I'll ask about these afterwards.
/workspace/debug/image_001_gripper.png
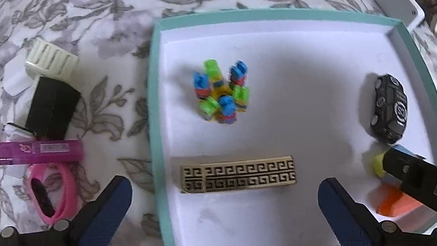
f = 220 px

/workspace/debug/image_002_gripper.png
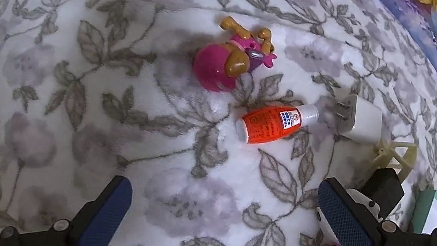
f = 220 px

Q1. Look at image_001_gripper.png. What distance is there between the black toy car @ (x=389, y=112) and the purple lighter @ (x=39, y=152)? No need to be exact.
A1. 11 inches

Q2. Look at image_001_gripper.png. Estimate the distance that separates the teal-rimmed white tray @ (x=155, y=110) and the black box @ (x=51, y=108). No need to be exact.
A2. 4 inches

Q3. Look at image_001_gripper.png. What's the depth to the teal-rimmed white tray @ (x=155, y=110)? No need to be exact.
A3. 6 inches

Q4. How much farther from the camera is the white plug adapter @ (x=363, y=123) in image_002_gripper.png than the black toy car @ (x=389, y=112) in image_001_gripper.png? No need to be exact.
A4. 1 inch

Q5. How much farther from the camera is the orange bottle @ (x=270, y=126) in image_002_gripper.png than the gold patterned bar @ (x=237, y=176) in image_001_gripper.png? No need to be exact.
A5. 1 inch

